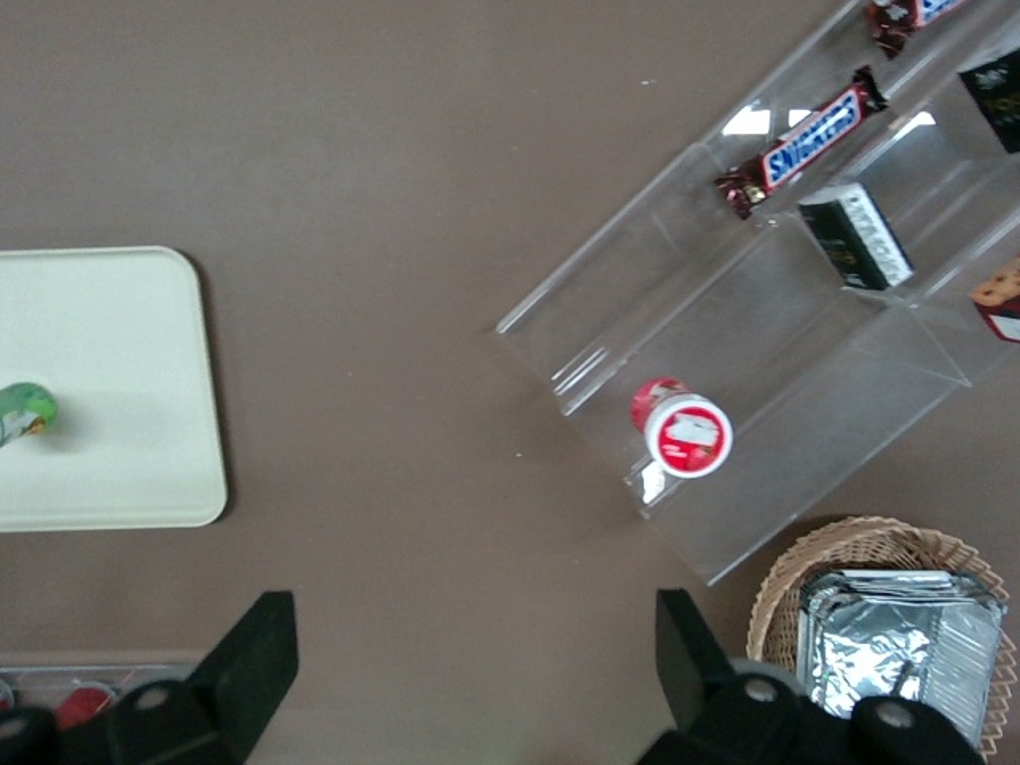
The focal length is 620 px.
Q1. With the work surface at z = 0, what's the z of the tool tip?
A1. The tips are 41.8 cm up.

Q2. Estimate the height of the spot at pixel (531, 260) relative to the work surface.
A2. It's 0.0 cm up.

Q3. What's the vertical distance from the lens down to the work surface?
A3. It's 55.9 cm up.

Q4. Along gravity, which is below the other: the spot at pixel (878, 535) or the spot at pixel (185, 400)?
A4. The spot at pixel (185, 400) is lower.

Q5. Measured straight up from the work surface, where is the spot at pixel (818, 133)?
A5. Its height is 5.0 cm.

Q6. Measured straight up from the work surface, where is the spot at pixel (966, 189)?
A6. It's 3.9 cm up.

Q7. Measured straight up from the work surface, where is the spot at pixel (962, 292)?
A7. Its height is 14.7 cm.

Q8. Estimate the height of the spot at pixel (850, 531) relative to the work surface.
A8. Its height is 2.9 cm.

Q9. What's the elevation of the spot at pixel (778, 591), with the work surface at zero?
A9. It's 5.3 cm up.

